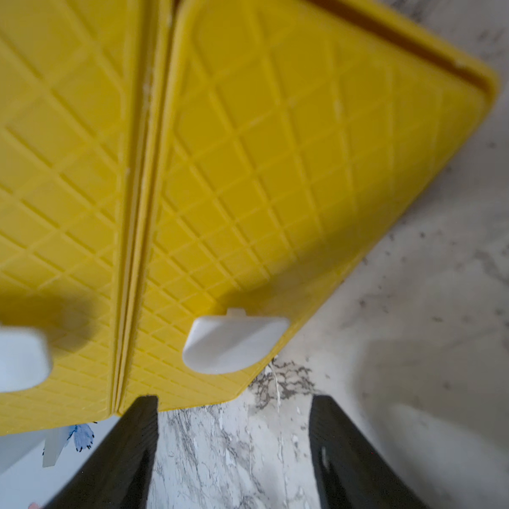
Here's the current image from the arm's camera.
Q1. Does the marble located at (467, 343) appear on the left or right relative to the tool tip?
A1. right

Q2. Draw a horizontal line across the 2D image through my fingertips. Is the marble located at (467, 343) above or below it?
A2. above

